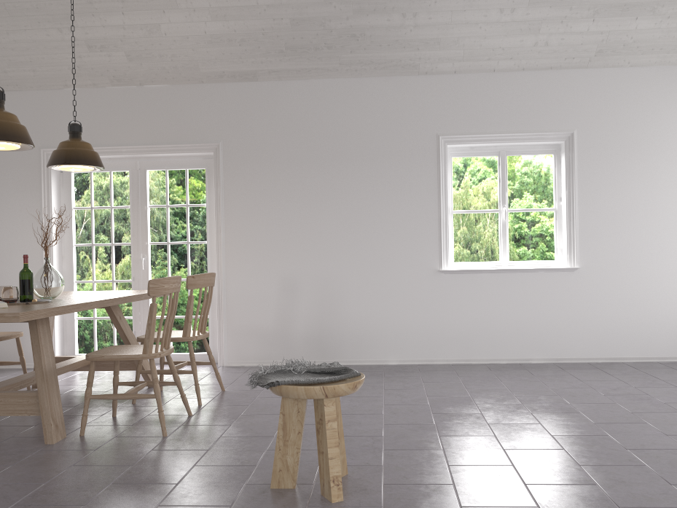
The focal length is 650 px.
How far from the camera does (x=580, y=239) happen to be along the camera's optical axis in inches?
228

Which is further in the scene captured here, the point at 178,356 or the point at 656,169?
the point at 178,356

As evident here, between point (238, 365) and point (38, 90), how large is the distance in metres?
3.22

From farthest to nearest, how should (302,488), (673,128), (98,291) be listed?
(673,128) > (98,291) > (302,488)

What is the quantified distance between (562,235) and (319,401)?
401 cm

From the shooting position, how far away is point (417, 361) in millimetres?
5898

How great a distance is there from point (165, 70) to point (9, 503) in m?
4.24

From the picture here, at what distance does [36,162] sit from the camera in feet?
20.2

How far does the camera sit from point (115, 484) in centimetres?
288

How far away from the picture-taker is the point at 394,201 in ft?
19.4

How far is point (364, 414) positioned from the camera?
406 centimetres

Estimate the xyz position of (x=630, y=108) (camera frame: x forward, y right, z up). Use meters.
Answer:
(5.78, 2.61, 1.30)

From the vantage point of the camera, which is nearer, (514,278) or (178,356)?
(514,278)

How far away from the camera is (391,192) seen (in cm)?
592

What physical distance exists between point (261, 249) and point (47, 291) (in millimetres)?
2094

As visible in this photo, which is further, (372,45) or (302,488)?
(372,45)

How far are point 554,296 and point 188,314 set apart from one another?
3268mm

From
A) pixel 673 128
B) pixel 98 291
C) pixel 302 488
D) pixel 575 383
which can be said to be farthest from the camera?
pixel 673 128

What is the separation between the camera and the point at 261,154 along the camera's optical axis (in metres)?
6.01

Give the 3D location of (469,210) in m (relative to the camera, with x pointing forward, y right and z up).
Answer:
(6.07, 1.23, 0.41)

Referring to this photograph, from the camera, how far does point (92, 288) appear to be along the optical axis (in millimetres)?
6325

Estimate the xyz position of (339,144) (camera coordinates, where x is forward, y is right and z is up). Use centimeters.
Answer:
(596, 1, 101)

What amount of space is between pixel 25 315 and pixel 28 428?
3.26 ft
